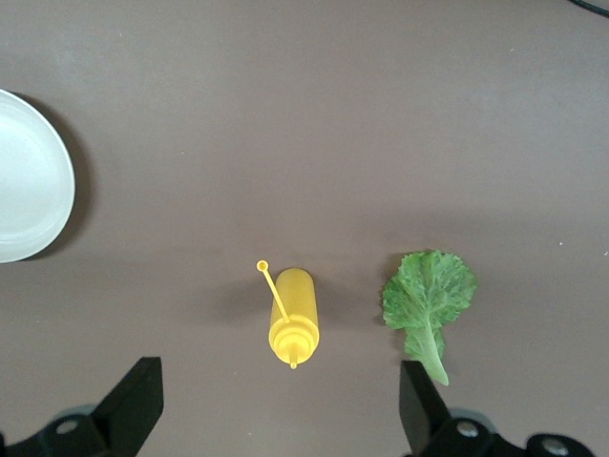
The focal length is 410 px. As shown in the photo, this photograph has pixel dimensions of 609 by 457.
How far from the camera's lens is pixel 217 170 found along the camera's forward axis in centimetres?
47.8

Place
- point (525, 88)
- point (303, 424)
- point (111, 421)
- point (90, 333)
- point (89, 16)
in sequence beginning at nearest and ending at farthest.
point (111, 421) → point (89, 16) → point (525, 88) → point (90, 333) → point (303, 424)

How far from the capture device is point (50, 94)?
453mm

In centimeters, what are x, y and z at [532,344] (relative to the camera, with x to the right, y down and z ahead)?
(31.1, 15.7, 54.6)

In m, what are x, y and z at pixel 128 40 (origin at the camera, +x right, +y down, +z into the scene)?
(-0.193, -0.206, 0.442)

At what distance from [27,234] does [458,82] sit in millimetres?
535

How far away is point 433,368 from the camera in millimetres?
505

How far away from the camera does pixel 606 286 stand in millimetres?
529

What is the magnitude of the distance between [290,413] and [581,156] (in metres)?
0.502

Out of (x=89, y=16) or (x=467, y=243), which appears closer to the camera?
(x=89, y=16)

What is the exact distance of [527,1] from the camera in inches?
17.45

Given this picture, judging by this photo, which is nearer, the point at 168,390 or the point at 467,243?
the point at 467,243

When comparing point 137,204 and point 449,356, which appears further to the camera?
point 449,356

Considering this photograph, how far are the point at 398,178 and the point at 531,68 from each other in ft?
0.648

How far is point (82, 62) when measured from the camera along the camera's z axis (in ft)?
1.463

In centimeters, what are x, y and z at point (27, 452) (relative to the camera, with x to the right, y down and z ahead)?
(-7.0, 5.6, 10.4)

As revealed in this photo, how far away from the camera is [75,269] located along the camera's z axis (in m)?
0.503

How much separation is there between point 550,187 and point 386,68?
0.828ft

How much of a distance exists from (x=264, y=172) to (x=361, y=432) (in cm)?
38.6

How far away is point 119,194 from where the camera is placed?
0.482m

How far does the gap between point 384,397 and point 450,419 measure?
48.9 cm

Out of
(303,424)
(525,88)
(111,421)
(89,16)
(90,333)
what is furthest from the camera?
(303,424)

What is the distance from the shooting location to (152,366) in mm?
144
